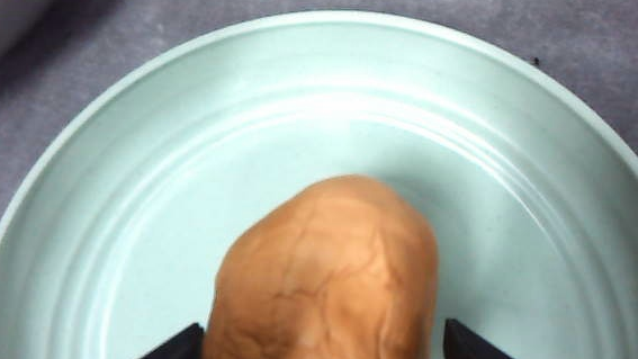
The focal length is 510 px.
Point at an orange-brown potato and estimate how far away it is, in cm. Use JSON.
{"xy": [315, 356], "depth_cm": 9.7}
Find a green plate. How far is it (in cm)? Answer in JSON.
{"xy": [547, 213], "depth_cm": 14.4}
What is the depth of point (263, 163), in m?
0.165
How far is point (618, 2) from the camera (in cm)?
16.0
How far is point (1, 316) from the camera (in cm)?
15.4
